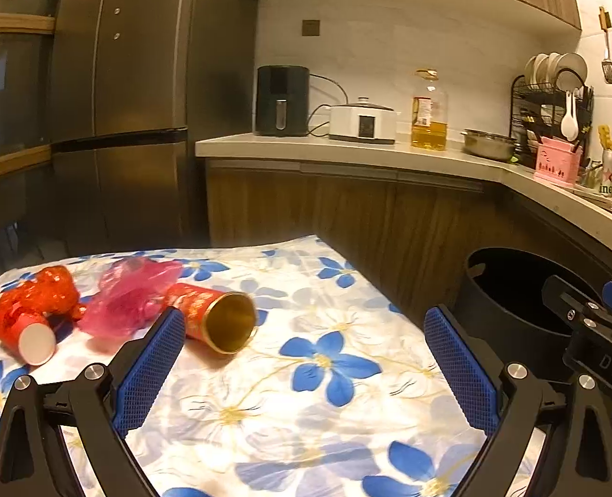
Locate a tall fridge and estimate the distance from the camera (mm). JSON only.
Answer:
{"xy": [116, 86], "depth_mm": 687}

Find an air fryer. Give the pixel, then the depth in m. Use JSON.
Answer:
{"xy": [283, 107], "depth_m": 1.042}

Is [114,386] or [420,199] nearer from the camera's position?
[114,386]

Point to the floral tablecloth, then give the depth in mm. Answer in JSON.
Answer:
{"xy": [258, 404], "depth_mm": 228}

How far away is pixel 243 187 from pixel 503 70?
4.595 feet

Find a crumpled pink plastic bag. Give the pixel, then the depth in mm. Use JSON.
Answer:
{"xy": [131, 294], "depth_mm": 274}

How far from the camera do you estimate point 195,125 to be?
33.30 inches

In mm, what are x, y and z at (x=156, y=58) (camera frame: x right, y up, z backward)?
(-440, 548, -643)

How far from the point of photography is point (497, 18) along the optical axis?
0.861 m

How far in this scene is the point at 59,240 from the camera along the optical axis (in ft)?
3.344

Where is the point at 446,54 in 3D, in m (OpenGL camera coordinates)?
(0.684, 0.922, -1.070)

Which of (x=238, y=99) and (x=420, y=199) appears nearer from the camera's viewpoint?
(x=420, y=199)

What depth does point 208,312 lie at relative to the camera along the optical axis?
0.241 metres

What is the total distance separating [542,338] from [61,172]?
1449 millimetres

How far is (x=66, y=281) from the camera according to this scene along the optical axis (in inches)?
10.10

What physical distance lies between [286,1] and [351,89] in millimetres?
585

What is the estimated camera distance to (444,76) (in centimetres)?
111.9

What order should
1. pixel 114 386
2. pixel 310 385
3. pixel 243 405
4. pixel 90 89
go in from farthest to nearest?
pixel 90 89 > pixel 310 385 > pixel 243 405 > pixel 114 386

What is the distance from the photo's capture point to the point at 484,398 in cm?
6.4

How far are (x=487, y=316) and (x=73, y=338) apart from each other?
0.462m

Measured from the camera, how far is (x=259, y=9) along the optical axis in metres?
1.095
